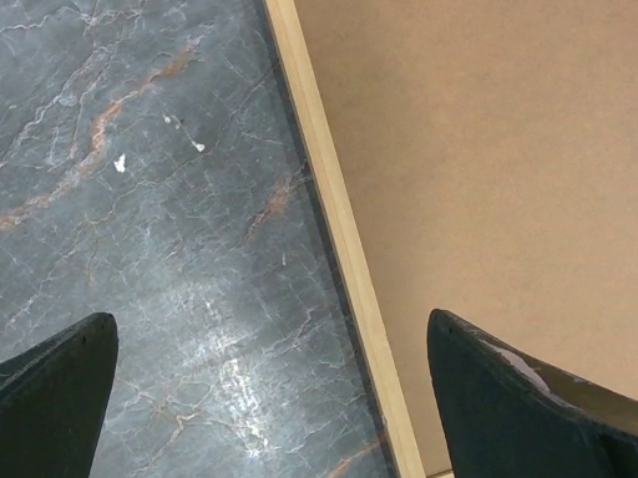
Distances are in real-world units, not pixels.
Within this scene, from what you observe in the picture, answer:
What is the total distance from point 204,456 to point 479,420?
26.6 cm

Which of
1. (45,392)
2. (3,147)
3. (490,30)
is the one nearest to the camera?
(45,392)

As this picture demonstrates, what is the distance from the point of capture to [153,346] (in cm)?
32.4

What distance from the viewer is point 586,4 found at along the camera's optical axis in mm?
340

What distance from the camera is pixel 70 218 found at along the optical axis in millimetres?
311

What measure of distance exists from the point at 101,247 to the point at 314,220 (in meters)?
0.13

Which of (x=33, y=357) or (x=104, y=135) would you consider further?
(x=104, y=135)

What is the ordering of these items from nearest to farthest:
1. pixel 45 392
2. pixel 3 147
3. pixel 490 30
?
pixel 45 392 < pixel 3 147 < pixel 490 30

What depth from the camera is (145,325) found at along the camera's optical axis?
12.70 inches

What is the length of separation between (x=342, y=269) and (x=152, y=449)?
0.17 metres

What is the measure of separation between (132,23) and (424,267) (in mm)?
226

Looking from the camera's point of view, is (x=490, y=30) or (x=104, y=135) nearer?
(x=104, y=135)

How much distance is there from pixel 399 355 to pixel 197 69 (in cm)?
21.3

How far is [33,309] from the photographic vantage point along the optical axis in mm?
312

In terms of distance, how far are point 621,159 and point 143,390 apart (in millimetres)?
330

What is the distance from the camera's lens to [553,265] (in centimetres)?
34.9

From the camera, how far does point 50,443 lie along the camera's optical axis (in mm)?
100

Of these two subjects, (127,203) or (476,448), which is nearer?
(476,448)

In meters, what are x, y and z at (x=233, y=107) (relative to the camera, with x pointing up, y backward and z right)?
(0.078, -0.320, -0.051)

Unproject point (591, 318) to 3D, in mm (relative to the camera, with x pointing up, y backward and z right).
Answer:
(-51, -355, 172)

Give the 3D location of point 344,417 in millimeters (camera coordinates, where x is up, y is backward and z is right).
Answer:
(-115, -345, 16)

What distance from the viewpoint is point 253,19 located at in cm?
31.7

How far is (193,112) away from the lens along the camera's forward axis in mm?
316
